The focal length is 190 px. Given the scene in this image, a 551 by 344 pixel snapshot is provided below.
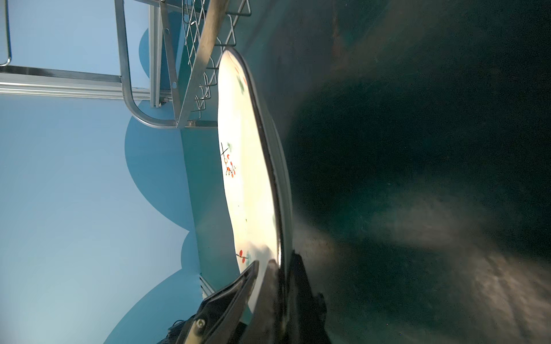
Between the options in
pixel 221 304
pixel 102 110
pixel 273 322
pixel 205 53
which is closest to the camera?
pixel 273 322

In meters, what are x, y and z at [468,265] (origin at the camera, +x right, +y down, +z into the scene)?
(0.100, 0.053, 0.101)

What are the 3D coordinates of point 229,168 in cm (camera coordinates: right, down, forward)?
(-5.4, 1.2, 21.7)

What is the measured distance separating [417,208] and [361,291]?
0.274 feet

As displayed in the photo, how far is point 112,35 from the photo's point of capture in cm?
56.2

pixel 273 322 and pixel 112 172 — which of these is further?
pixel 112 172

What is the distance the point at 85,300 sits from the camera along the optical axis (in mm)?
618

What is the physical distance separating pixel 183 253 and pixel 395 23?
914 mm

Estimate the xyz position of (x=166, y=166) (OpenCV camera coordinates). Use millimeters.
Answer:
(-465, 37, 810)

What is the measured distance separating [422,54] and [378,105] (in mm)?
34

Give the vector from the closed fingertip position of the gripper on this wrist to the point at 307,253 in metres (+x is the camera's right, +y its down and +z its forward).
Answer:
(0.034, 0.047, 0.115)

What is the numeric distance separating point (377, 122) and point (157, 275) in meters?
0.903

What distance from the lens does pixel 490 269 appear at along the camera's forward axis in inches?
3.70

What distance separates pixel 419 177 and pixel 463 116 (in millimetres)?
36

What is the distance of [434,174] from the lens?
10.9cm

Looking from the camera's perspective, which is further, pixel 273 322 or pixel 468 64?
pixel 468 64

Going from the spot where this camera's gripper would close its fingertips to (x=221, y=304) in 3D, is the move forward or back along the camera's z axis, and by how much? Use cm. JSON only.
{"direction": "forward", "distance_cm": 4.7}

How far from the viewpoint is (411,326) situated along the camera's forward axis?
0.127 m

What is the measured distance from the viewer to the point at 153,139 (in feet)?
2.661

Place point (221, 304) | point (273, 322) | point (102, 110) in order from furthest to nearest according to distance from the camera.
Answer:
point (102, 110), point (221, 304), point (273, 322)

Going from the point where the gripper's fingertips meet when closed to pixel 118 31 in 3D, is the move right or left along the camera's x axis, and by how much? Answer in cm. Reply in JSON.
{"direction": "left", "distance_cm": 25.5}

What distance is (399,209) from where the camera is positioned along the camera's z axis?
0.414ft

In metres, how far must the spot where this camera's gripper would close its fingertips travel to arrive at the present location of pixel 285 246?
0.021

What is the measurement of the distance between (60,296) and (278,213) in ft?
3.012

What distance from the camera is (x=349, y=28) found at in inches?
5.64

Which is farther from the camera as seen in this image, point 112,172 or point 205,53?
point 112,172

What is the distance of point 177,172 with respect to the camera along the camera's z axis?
2.706 ft
